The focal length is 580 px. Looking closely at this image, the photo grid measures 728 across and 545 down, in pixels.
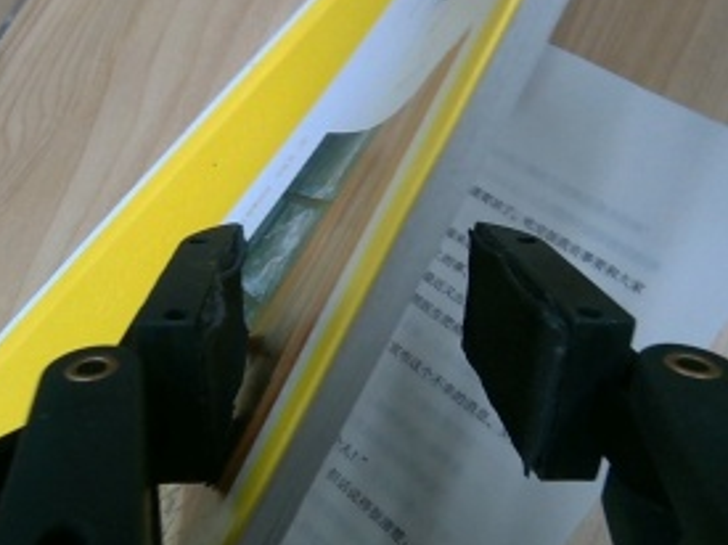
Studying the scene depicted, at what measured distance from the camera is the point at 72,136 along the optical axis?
0.644 feet

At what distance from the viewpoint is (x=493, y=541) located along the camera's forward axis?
0.439 feet

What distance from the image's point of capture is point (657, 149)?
6.34 inches

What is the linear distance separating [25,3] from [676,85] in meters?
0.240

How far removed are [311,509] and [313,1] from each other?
0.538 feet

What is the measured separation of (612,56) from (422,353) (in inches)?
4.07

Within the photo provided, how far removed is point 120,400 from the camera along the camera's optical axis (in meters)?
0.064

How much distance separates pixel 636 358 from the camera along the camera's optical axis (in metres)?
0.076

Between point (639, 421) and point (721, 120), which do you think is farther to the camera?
point (721, 120)

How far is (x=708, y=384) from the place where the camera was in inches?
2.76

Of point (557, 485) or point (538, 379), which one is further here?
point (557, 485)

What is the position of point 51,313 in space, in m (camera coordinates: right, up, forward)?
(-0.095, -0.012, 0.166)

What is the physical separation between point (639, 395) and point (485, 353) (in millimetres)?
31

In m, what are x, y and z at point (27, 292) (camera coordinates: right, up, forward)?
(-0.108, -0.006, 0.176)

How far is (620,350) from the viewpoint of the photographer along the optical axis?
0.076m

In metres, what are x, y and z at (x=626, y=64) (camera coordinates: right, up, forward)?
(0.074, 0.059, 0.172)

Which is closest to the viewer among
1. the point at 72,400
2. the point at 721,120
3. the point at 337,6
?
the point at 72,400

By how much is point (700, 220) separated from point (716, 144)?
23 mm

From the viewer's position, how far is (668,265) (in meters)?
0.150

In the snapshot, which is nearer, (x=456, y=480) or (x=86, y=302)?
(x=456, y=480)

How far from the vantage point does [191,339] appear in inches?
2.92

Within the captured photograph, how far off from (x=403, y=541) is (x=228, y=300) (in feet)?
0.267

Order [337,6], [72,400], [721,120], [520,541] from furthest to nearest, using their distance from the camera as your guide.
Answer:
1. [337,6]
2. [721,120]
3. [520,541]
4. [72,400]
